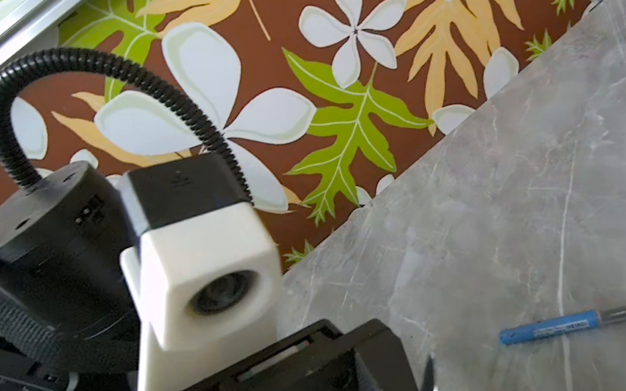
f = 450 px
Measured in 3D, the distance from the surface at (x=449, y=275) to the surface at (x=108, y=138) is 45.2 cm.
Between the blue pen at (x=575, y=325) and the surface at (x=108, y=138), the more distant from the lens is the surface at (x=108, y=138).
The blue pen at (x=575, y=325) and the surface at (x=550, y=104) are 29.8 cm apart.
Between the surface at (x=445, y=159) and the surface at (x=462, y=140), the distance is 3.6 cm.
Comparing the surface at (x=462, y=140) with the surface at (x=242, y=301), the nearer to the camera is the surface at (x=242, y=301).
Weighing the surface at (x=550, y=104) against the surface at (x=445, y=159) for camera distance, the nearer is the surface at (x=550, y=104).
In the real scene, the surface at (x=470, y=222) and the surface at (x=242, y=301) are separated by 38.0 cm, point to point.
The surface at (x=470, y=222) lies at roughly 47.6 cm from the camera.
